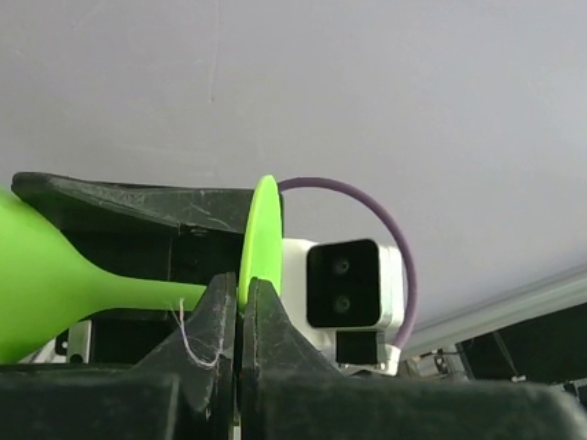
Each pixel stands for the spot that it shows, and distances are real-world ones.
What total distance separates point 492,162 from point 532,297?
0.700ft

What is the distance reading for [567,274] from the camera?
2.488 ft

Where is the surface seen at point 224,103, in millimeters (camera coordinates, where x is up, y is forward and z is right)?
(141, 652, -84)

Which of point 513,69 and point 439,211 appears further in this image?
point 439,211

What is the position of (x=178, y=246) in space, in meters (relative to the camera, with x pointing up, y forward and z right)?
(-0.011, 0.225, -0.049)

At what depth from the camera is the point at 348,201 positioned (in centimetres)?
72.0

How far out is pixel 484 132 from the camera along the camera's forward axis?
2.180ft

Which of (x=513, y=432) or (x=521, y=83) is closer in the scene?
(x=513, y=432)

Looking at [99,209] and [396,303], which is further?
[396,303]

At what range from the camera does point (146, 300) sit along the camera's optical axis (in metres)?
0.17

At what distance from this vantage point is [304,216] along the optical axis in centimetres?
73.2

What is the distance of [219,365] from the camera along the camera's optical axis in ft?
0.28

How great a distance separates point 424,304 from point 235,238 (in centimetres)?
60.5

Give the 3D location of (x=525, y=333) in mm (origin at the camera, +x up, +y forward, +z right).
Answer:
(-206, 1006, 418)

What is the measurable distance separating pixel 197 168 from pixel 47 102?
0.21m

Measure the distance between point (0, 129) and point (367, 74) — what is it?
47.2cm

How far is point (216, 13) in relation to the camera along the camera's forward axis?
0.60 metres

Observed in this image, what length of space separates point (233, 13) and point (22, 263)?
1.666ft

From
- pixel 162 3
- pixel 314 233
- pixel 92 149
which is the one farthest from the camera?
pixel 314 233

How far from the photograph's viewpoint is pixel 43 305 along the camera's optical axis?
0.521 feet

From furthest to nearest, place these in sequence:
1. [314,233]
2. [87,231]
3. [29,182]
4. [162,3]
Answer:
1. [314,233]
2. [162,3]
3. [87,231]
4. [29,182]

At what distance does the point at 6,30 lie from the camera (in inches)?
24.20

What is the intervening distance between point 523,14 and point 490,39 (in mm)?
39
